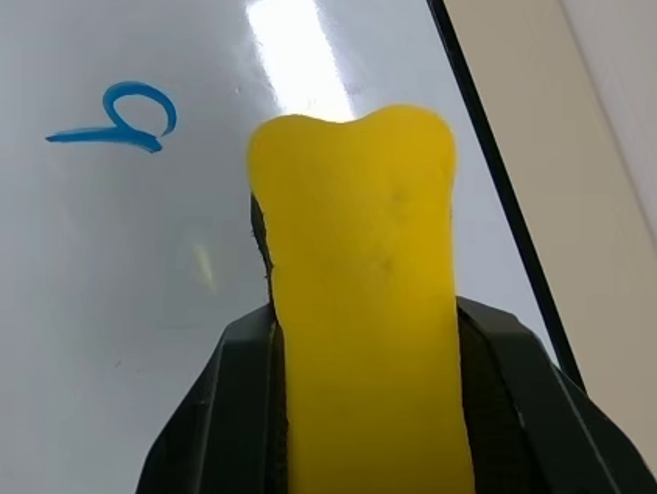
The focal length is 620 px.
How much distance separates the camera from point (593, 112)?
22.9 cm

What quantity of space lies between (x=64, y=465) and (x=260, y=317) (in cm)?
13.5

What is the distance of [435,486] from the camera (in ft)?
0.25

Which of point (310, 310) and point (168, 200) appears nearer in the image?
point (310, 310)

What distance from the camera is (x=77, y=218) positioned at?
188mm

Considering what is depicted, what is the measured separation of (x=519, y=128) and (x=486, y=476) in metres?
0.17

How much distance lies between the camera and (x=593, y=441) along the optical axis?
0.07 metres

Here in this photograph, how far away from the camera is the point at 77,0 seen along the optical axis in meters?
0.19

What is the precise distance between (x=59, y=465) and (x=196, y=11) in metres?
0.15

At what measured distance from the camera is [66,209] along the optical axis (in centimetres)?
18.8

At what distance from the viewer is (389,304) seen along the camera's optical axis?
82mm

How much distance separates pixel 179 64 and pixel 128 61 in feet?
0.05

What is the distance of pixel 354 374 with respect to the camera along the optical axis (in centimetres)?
7.9

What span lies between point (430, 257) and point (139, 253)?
127mm

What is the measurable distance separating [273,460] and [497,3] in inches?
8.11

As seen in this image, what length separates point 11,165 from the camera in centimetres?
18.8

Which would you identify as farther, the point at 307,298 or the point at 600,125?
the point at 600,125

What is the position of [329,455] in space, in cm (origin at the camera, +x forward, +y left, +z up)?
(7.7, 0.0, -2.6)

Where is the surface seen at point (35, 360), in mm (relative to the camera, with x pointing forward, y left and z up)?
(184, 91, -35)

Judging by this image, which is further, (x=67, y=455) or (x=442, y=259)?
(x=67, y=455)

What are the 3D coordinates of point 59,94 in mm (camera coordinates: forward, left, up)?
(191, 84, 48)
